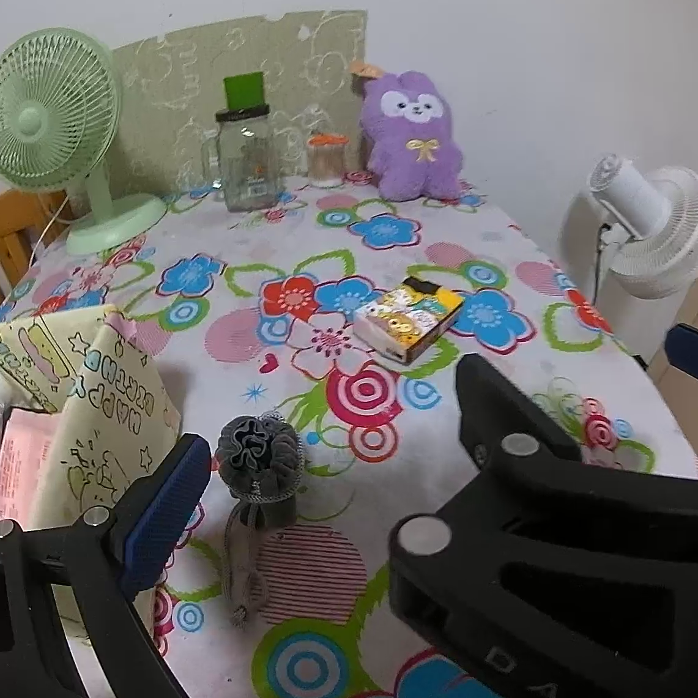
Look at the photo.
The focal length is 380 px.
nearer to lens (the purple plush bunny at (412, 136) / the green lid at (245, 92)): The green lid.
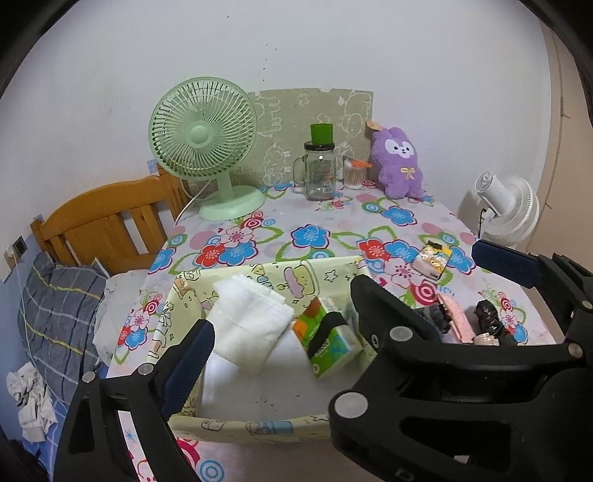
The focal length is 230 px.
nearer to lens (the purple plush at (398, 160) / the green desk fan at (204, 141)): The green desk fan.
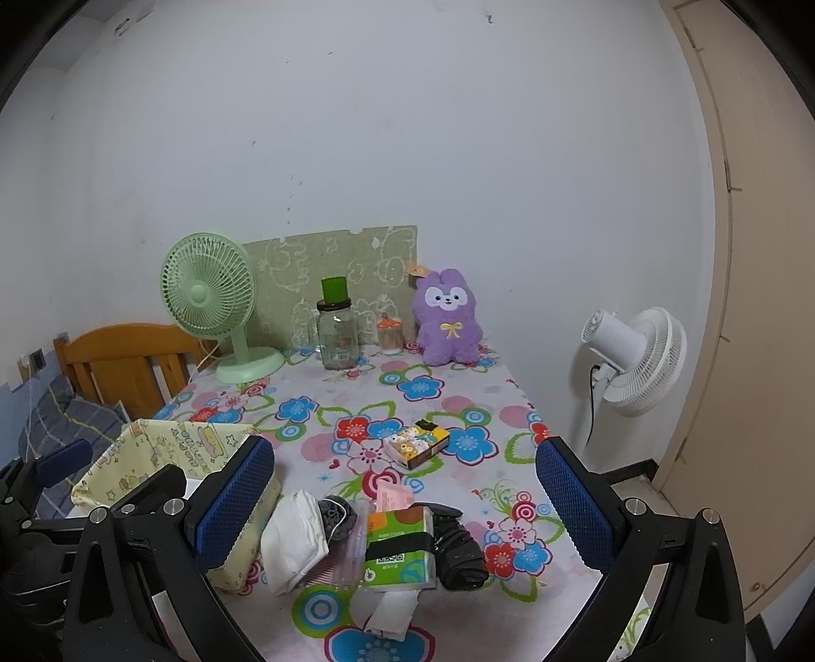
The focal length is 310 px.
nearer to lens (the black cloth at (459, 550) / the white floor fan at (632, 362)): The black cloth.
